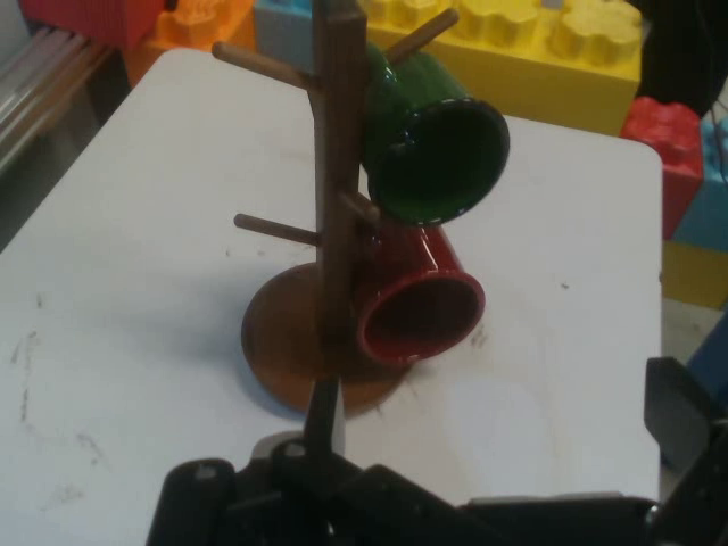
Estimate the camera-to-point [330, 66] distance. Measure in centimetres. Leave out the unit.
35.7
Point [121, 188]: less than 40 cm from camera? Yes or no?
No.
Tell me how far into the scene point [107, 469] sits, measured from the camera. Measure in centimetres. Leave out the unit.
49.9
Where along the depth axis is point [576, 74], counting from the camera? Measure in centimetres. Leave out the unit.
101.4
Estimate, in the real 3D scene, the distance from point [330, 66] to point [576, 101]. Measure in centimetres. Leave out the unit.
78.0
